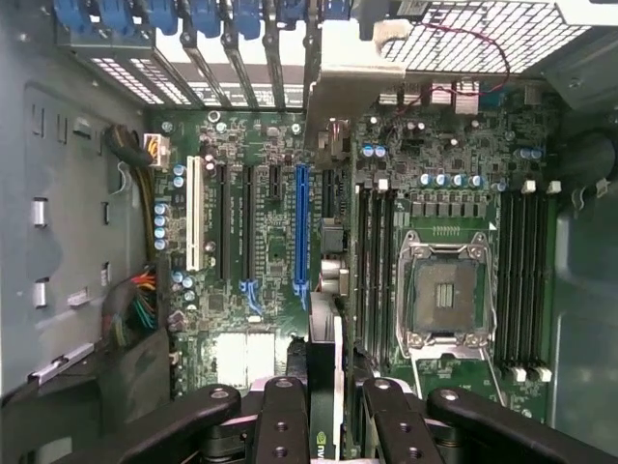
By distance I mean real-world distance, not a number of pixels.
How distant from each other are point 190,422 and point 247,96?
0.227 m

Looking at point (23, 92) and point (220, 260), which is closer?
point (23, 92)

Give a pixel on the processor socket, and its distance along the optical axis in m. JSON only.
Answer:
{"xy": [442, 294], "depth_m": 0.305}

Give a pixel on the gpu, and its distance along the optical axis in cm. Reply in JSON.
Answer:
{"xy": [327, 333], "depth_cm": 13.1}

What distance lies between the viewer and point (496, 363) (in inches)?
12.05

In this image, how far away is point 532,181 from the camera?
11.24 inches

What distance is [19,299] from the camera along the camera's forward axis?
0.165m

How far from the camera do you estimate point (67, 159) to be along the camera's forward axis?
0.199 meters

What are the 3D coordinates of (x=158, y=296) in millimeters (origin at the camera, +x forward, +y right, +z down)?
(277, -109, 44)

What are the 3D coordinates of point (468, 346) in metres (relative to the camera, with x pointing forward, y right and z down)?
(0.302, 0.128, 0.088)

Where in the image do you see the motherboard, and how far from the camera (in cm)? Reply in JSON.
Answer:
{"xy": [444, 192], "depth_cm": 30.2}

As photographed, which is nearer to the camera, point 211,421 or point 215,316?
point 211,421

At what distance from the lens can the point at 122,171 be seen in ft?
0.818

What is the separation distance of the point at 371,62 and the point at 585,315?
27.6cm

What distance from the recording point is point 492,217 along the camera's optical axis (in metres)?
0.305

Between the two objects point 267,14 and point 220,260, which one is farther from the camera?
point 220,260

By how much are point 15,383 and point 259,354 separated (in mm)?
166

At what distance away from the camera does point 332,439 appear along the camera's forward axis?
0.407ft

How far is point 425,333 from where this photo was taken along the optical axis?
305mm

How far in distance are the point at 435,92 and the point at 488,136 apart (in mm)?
65
